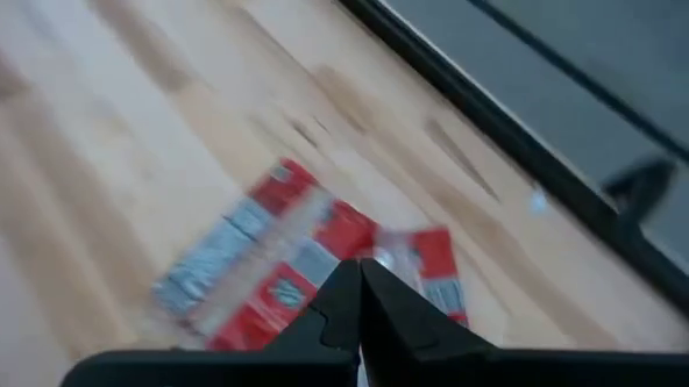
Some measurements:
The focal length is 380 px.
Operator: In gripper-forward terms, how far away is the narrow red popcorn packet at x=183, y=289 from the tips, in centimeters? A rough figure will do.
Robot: approx. 16 centimeters
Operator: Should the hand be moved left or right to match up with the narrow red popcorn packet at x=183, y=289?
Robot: left
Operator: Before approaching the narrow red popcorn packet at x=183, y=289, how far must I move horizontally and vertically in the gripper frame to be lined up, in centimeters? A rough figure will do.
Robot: 12 centimeters left, 11 centimeters down
